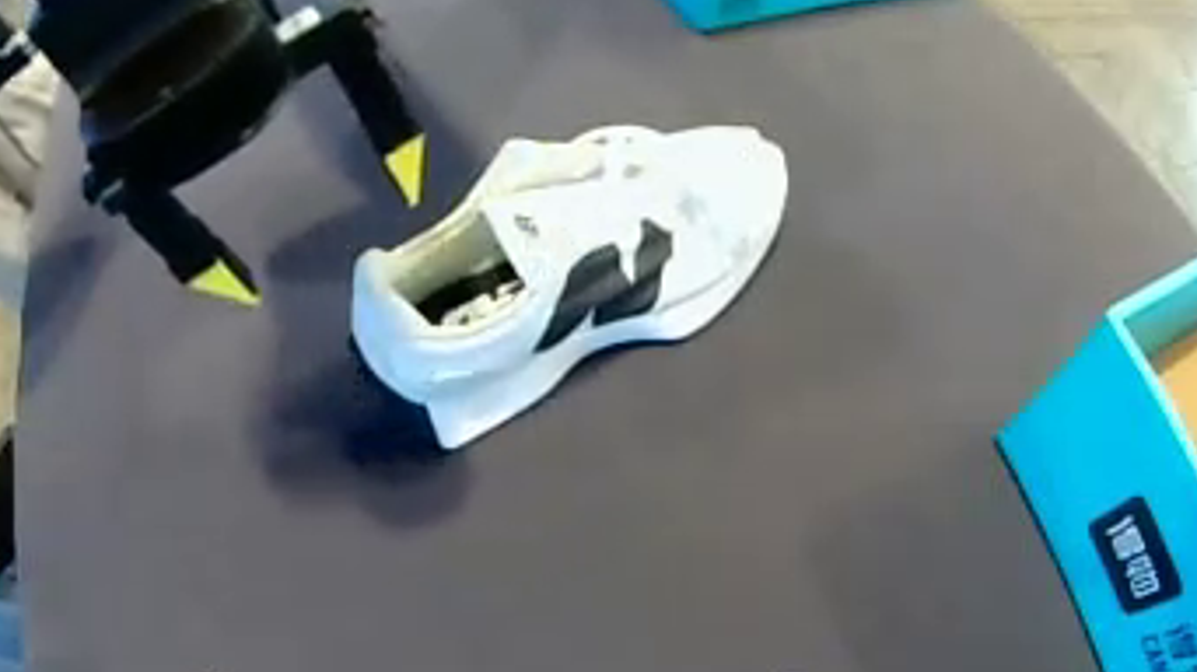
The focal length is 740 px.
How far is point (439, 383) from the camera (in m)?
0.38
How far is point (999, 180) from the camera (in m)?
0.45
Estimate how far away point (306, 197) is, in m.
0.54
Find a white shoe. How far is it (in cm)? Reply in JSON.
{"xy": [617, 236], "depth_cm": 37.6}
